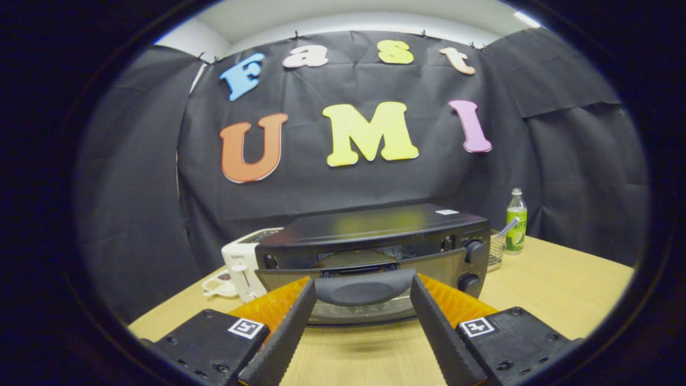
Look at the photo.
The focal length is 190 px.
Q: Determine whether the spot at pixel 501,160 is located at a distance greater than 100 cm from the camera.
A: no
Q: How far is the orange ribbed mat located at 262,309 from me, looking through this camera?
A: ~8.8 cm
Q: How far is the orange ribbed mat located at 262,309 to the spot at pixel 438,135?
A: ~82.3 cm
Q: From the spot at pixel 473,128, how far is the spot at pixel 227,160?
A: ~108.2 cm
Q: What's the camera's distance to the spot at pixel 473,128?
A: ~65.7 cm
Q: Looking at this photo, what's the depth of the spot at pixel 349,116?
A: ~74.6 cm
